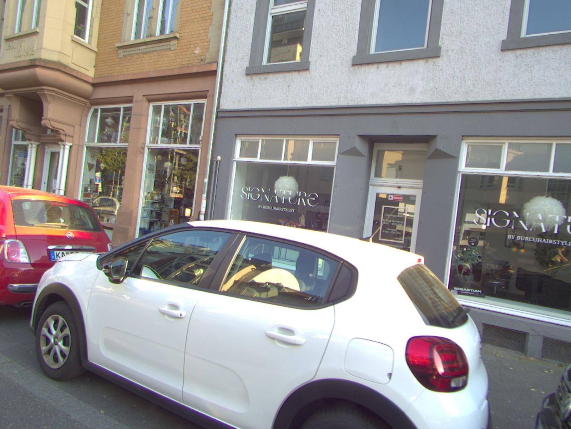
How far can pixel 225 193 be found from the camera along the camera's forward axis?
24.8ft

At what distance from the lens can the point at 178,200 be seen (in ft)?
41.4

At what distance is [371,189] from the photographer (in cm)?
672

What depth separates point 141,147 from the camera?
8989 mm

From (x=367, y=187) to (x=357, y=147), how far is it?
2.45 ft

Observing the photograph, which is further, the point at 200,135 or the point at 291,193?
the point at 200,135

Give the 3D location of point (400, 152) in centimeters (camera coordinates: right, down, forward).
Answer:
(215, -112, 660)

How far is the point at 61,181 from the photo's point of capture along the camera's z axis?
9938mm

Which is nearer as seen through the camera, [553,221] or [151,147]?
[553,221]

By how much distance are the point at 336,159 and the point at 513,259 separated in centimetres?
645

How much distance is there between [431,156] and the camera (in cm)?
581

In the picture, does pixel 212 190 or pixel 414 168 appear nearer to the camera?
pixel 414 168

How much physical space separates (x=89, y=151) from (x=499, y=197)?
11.8 metres

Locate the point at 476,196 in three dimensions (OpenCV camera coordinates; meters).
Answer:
(5.50, -0.50, 10.08)

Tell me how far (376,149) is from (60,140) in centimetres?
864

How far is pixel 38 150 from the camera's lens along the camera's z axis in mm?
10827

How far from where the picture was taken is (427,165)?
622 cm

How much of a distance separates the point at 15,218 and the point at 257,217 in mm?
5427

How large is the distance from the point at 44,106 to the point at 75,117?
74 centimetres

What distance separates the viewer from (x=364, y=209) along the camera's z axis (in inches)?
257

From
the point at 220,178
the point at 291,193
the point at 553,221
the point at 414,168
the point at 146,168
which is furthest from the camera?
the point at 146,168

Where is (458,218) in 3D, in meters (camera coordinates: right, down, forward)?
(2.72, 0.06, 5.52)

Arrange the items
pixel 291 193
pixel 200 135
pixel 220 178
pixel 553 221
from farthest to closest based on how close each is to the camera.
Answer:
1. pixel 200 135
2. pixel 220 178
3. pixel 291 193
4. pixel 553 221
